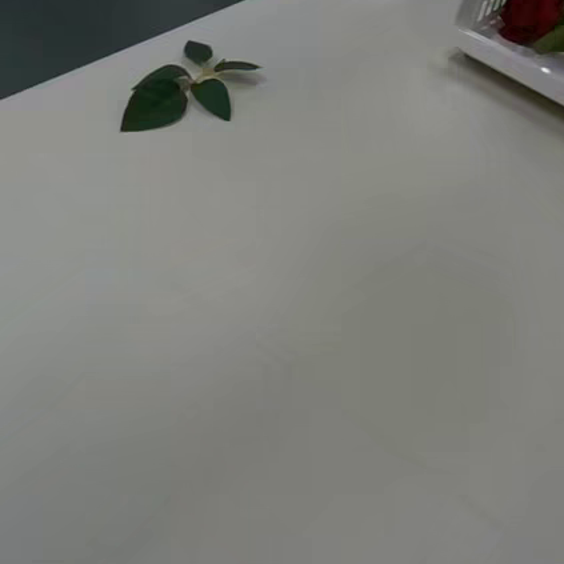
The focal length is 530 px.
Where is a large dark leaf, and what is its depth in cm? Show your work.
Position in the image: (156, 103)
Edge pixels: (127, 107), (186, 102)
Size in the image = √((186 - 127)² + (107 - 102)²) = 59 px
True size ≈ 5.3 cm
Distance = focal length · true size / size in the image = 530 · 5.3 / 59 = 47.6 cm
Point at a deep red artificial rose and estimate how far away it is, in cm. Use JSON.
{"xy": [536, 6], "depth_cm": 62.1}
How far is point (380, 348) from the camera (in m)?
0.373
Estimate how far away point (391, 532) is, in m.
0.302
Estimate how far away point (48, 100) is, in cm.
46.0
